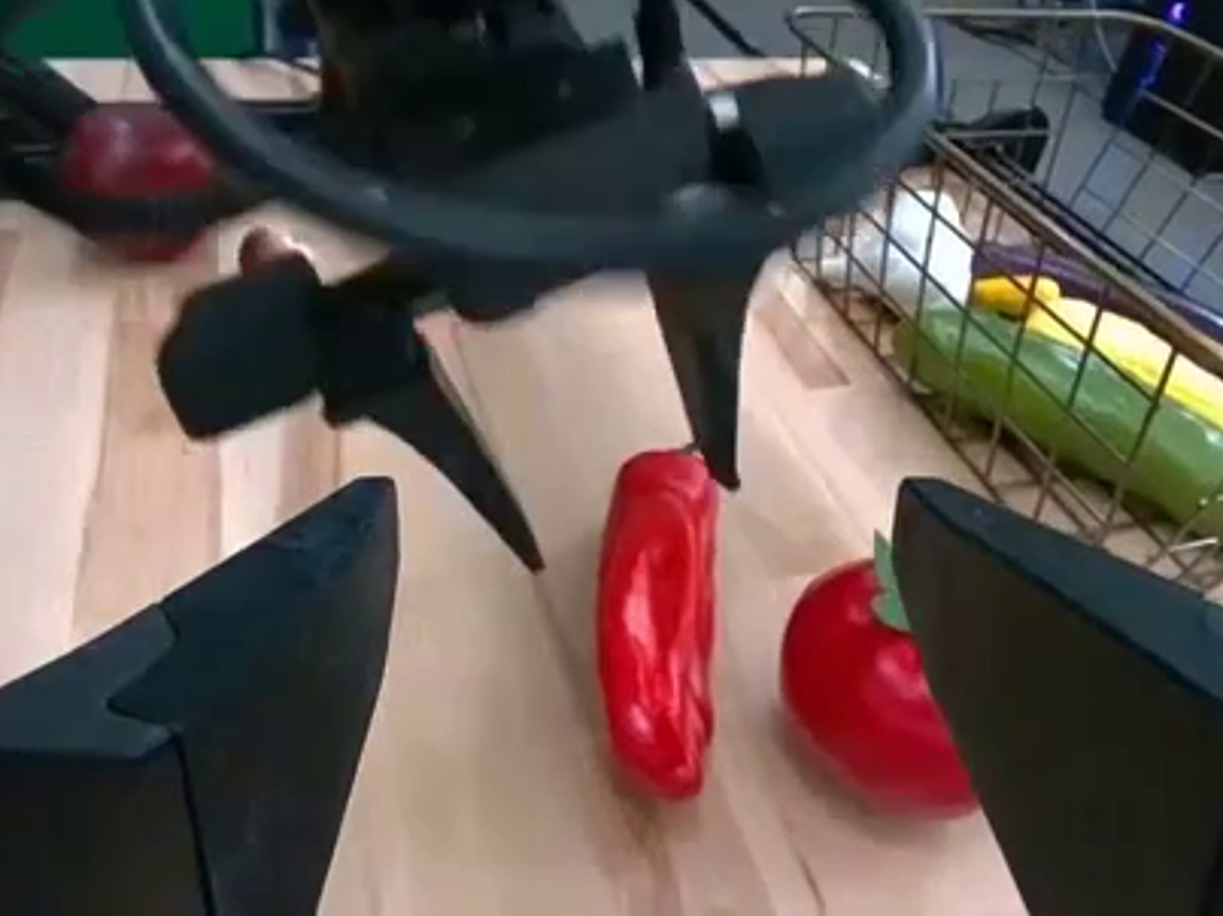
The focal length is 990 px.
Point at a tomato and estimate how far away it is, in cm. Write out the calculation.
Position in the image: (857, 690)
Edge pixels: (816, 581), (903, 811)
Span in the image = √((903 - 816)² + (811 - 581)²) = 246 px
Actual span ≈ 6.0 cm
Distance = focal length × actual span / span in the image = 990 × 6.0 / 246 = 24.1 cm
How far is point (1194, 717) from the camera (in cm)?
6.7
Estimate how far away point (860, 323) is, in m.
0.47
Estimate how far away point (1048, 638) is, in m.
0.08
